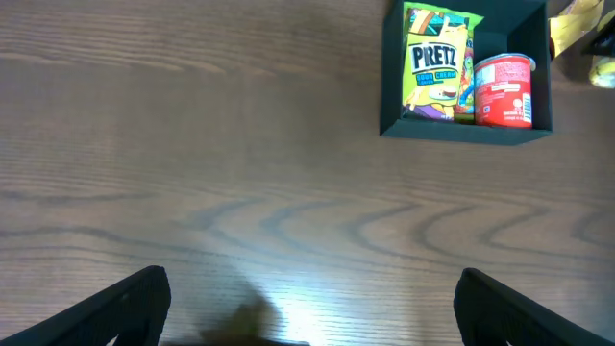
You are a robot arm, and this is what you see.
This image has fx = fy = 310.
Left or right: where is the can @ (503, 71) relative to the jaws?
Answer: right
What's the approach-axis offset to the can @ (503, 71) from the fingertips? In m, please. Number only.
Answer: 0.352
